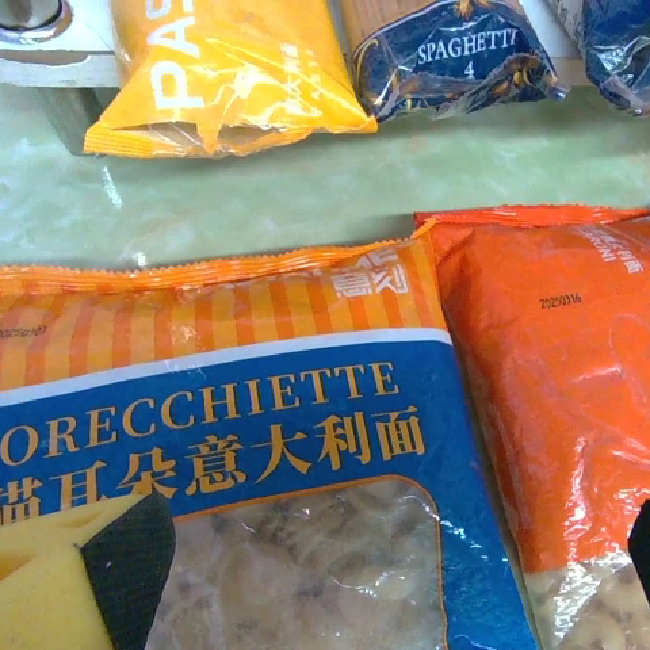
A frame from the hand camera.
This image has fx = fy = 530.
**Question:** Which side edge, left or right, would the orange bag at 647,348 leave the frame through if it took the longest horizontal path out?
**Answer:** Left.

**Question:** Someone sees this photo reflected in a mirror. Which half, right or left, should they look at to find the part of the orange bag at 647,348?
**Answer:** Left.

